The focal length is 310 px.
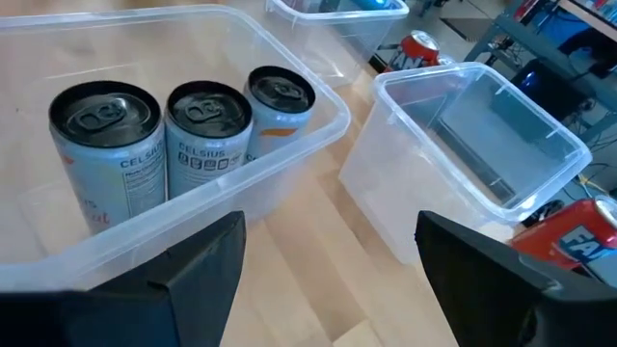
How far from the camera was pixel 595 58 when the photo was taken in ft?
7.830

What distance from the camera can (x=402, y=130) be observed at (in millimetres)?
304

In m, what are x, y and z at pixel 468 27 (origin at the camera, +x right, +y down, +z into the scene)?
(1.831, -1.652, 3.519)

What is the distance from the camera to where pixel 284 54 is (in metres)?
0.293

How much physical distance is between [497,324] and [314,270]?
0.272 metres

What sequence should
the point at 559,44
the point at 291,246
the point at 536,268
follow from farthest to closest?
the point at 559,44 > the point at 291,246 > the point at 536,268

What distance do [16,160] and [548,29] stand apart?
3.429m

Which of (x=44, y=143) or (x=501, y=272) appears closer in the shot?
(x=501, y=272)

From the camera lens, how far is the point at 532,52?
2.531 m

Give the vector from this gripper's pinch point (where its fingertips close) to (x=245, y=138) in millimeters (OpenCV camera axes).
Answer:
(-51, -42, 100)

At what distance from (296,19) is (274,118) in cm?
18.4

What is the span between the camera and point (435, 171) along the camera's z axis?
0.934ft

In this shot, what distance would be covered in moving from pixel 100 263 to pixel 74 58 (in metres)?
0.200

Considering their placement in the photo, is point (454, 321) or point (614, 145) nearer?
point (454, 321)

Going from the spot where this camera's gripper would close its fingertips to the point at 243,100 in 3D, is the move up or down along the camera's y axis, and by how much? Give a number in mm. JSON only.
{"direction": "up", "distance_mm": 68}

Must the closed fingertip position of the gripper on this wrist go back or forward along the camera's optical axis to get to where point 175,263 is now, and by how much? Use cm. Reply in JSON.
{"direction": "back", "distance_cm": 4.3}

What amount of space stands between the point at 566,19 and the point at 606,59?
0.426 metres

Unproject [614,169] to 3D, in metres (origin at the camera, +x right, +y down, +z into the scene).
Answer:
(2.620, -0.035, 2.642)

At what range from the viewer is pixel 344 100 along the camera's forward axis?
55.0cm

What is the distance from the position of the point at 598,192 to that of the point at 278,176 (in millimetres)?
3047

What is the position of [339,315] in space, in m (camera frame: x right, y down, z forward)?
(0.033, 0.142, 0.312)

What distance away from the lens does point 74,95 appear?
177 millimetres

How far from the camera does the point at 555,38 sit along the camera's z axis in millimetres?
2547

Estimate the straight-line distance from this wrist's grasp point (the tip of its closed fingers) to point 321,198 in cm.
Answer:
28.7

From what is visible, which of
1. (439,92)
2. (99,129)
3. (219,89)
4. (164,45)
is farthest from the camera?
(439,92)

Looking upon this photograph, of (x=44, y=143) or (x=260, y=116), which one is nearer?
(x=260, y=116)

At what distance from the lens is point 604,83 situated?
2272mm
